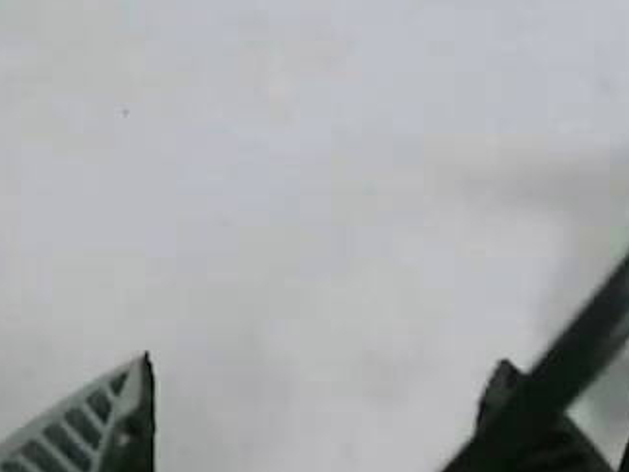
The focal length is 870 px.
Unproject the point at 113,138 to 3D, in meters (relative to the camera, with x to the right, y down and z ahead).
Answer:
(-0.056, -0.027, 0.238)

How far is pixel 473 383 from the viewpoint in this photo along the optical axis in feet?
0.663

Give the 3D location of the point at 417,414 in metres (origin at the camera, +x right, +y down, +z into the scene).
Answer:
(0.023, 0.041, 0.203)

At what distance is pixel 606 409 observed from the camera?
19.4 cm

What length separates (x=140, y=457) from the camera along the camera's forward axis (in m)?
0.112

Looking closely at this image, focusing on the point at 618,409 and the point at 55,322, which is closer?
the point at 618,409

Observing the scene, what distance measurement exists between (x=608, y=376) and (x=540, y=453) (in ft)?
0.300

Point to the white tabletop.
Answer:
(227, 91)

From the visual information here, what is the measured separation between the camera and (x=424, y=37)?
22.4 centimetres

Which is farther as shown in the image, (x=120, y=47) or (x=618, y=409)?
(x=120, y=47)

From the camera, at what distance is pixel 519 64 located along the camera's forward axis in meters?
0.217

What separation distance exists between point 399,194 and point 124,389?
11.4cm

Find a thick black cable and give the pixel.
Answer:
(614, 324)

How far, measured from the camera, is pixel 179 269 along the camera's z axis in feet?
0.735

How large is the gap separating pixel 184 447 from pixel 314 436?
0.107ft

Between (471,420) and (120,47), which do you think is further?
(120,47)

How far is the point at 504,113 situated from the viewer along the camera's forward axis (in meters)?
0.215

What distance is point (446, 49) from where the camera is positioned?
22.2 cm

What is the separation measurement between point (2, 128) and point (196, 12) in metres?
0.066
